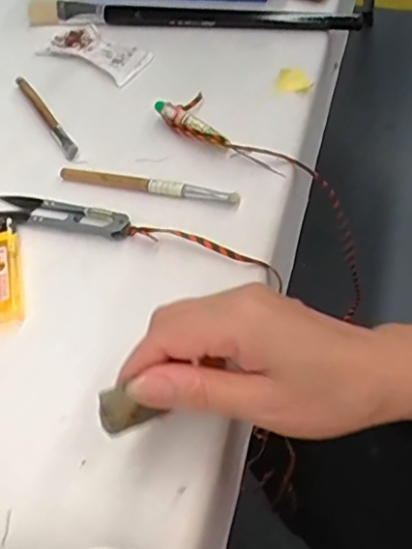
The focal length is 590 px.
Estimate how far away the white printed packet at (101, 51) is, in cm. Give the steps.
Edges: (36, 52), (152, 57)
Physical size ≈ 10.0 cm
Size in the image = √((152 − 36)² + (57 − 52)²) = 116 px
Depth = focal length × physical size ÷ size in the image = 590 × 10.0 ÷ 116 = 50.9 cm
